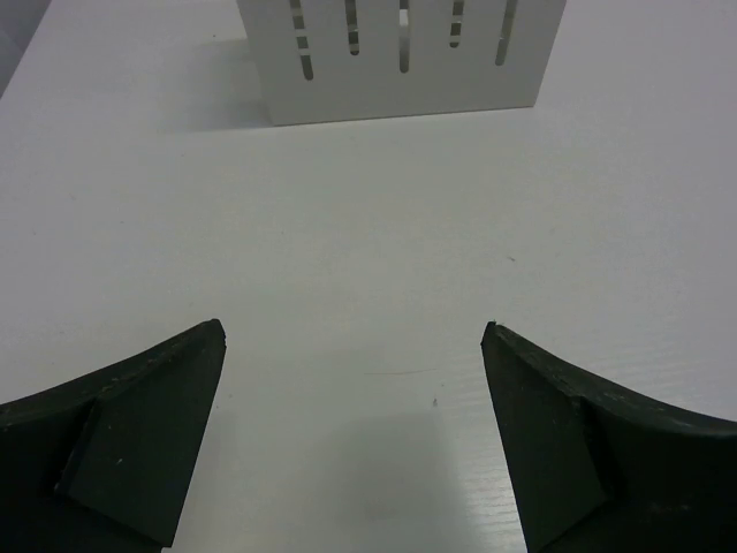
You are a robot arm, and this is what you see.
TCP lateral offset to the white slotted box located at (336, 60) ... left by 1.4 cm
